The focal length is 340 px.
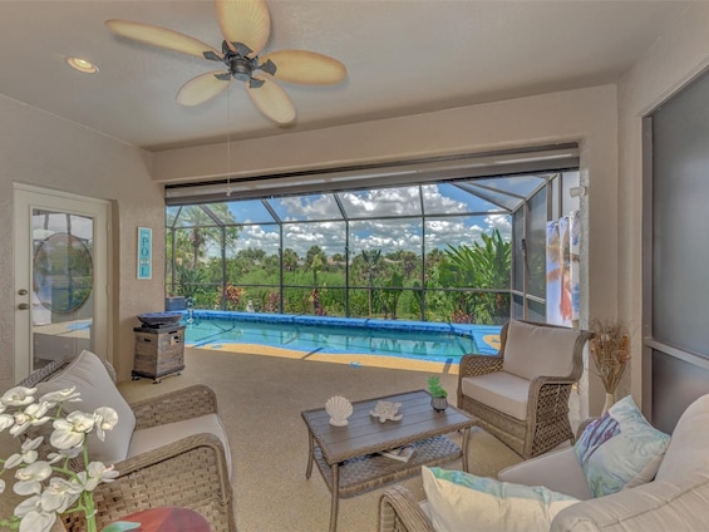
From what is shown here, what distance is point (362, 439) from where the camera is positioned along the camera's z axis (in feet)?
5.96

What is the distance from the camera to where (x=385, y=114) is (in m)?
3.33

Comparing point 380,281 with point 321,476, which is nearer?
point 321,476

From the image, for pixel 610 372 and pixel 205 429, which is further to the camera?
pixel 610 372

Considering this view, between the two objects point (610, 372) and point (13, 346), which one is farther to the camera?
point (13, 346)

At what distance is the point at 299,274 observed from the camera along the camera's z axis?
27.2 feet

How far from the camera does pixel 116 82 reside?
8.92 feet

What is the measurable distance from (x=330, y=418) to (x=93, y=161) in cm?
377

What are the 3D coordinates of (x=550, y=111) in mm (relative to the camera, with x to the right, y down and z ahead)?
(1687, -1334, 2960)

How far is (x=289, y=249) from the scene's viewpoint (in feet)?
27.3

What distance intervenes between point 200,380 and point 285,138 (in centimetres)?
301

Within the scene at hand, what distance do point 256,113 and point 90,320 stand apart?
295cm

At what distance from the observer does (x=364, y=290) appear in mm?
7883

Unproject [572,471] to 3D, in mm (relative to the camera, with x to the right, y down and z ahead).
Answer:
(919, 863, 1446)

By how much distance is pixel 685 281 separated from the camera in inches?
81.1

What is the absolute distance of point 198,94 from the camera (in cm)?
218

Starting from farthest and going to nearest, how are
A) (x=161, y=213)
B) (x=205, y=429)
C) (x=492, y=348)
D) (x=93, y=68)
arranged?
(x=492, y=348) → (x=161, y=213) → (x=93, y=68) → (x=205, y=429)

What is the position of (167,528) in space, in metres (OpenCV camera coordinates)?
(-0.57, 0.80, 1.05)

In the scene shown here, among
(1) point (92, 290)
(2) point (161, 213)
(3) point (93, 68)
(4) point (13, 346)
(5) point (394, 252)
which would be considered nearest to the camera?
(3) point (93, 68)

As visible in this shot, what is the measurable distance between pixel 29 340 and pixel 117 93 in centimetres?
240

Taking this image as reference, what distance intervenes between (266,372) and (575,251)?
3.78 m

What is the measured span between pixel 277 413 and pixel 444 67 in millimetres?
3217

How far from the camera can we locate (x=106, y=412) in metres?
0.80
